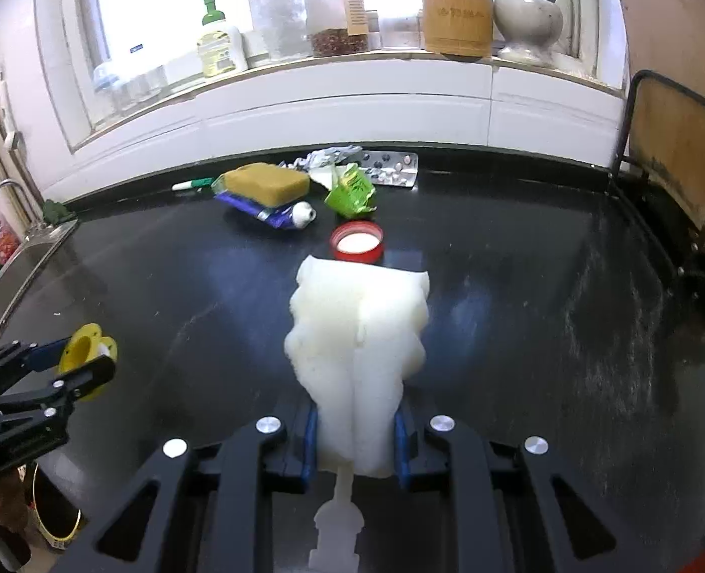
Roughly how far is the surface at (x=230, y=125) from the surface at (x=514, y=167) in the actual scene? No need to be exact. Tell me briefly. Somewhere around 435mm.
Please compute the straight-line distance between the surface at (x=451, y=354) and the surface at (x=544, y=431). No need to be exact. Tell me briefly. roughly 92mm
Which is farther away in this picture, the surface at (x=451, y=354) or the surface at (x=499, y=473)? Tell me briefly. The surface at (x=451, y=354), by depth.
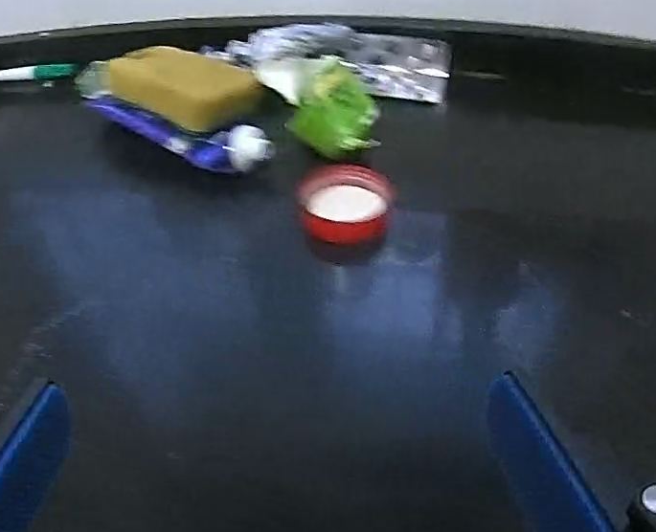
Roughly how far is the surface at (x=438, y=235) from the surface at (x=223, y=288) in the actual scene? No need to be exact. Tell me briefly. Somewhere around 122mm.
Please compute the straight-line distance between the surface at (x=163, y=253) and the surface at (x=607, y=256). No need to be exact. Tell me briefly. roughly 254mm
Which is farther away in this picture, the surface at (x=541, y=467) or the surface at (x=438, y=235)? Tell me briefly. The surface at (x=438, y=235), by depth.
